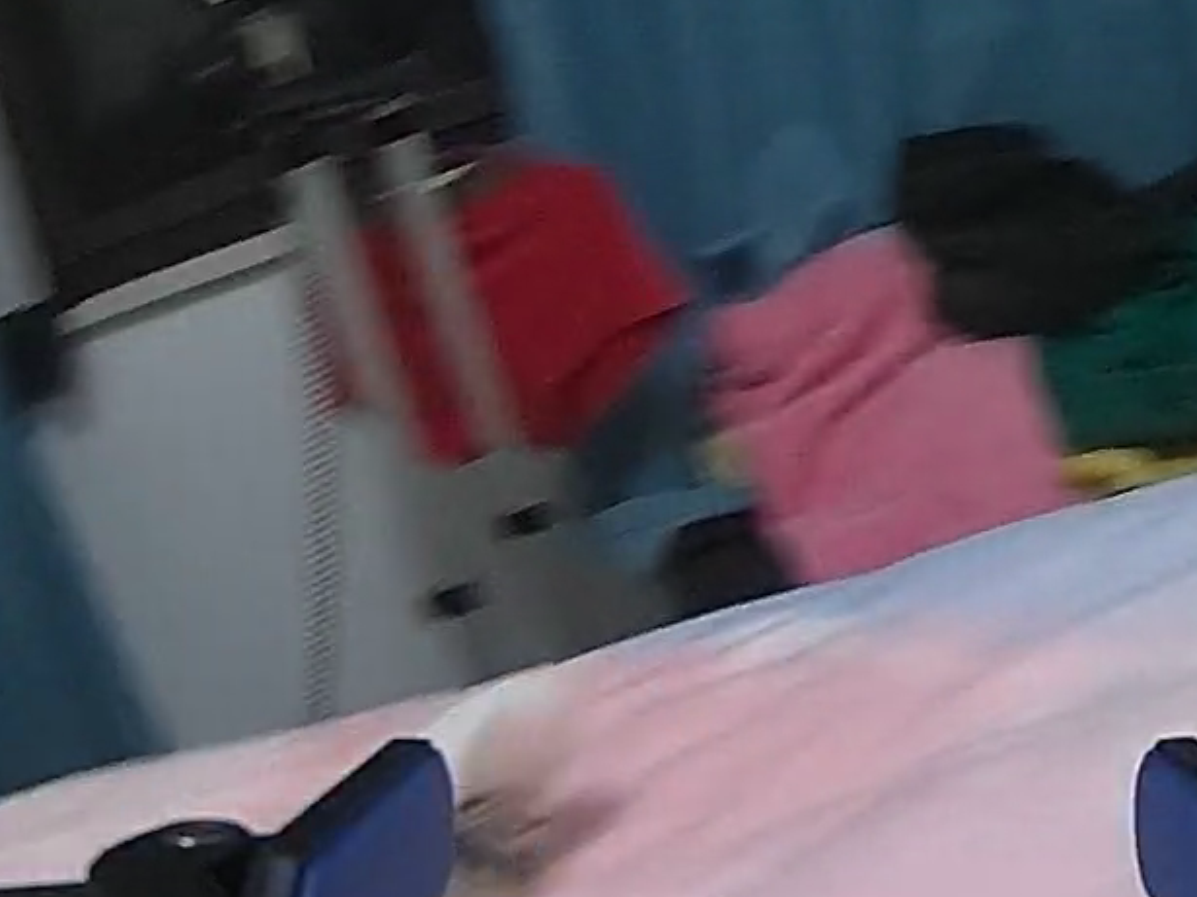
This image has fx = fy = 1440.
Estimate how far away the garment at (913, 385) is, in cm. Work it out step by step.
True size ≈ 30.8 cm
Opposite edges: (736, 445), (1028, 348)
Apparent size = sqrt((1028 - 736)^2 + (445 - 348)^2) = 308 px
Distance = focal length * true size / apparent size = 1440 * 30.8 / 308 = 144.0 cm
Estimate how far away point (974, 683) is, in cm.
57.8
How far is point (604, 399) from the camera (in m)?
1.460
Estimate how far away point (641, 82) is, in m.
1.671
